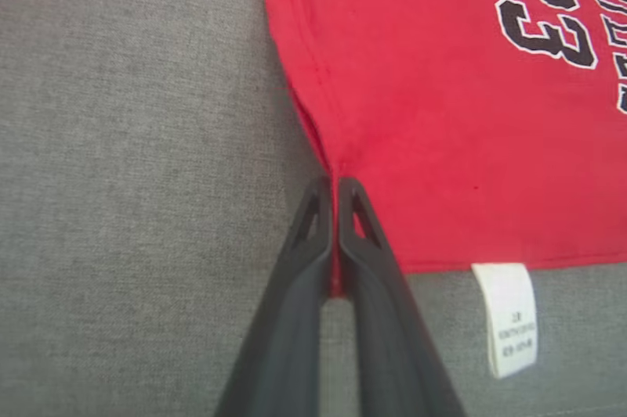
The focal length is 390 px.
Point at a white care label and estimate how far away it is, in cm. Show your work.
Location: (504, 279)
Edges: (499, 264), (519, 370)
Size in the image = √((519 − 499)² + (370 − 264)²) = 108 px
True size ≈ 4.8 cm
Distance = focal length × true size / size in the image = 390 × 4.8 / 108 = 17.3 cm
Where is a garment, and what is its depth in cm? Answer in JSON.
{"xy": [535, 103], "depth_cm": 21.7}
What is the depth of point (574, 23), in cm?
25.9
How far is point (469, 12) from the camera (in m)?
0.229
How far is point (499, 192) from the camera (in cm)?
18.9
